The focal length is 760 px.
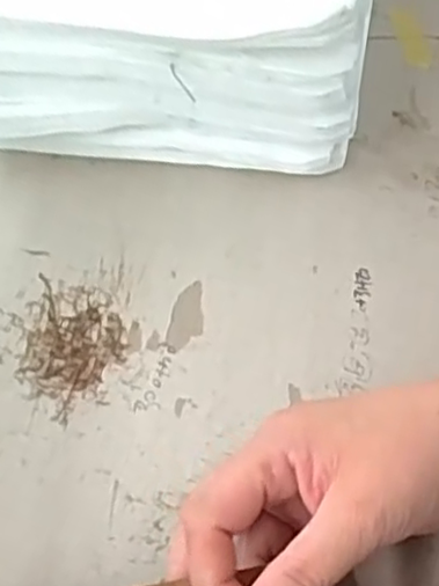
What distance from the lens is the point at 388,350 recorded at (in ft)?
1.161

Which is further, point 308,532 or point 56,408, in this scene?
point 56,408

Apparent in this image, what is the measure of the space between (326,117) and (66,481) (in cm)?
20.9

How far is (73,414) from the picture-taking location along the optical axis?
0.364 meters

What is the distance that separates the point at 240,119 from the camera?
379 millimetres

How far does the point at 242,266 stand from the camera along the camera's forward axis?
0.390m

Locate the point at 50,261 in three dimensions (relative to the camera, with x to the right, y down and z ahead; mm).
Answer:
(-87, -16, 407)

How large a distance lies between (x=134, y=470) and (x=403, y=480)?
13.6cm

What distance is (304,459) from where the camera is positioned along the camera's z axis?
27.0 cm

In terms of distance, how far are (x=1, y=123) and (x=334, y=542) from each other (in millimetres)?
278

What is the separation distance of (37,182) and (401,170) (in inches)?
7.85

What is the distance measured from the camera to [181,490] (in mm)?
339

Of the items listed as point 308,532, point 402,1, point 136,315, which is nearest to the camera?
point 308,532

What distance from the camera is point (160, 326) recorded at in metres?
0.379

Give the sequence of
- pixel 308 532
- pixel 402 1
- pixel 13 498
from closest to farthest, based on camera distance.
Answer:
pixel 308 532 < pixel 13 498 < pixel 402 1

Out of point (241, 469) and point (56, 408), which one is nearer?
point (241, 469)

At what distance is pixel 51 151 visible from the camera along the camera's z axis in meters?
0.438

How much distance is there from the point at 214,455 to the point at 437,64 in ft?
0.843

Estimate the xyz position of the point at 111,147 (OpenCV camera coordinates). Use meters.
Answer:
(-0.057, -0.078, 0.420)

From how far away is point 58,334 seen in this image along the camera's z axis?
38.7 cm

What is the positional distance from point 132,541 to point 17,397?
0.091 metres

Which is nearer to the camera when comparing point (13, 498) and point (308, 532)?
point (308, 532)

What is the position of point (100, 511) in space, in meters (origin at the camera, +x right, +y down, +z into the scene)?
(-0.052, 0.096, 0.340)
